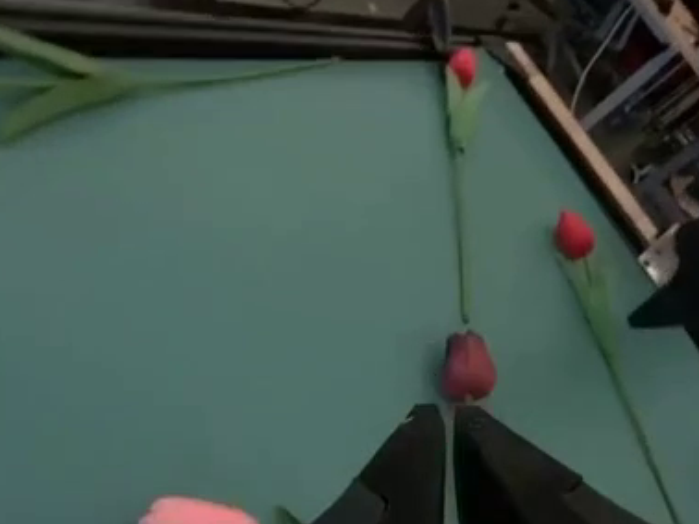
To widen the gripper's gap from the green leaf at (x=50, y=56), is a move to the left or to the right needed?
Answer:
right
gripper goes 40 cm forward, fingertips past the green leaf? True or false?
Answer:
true
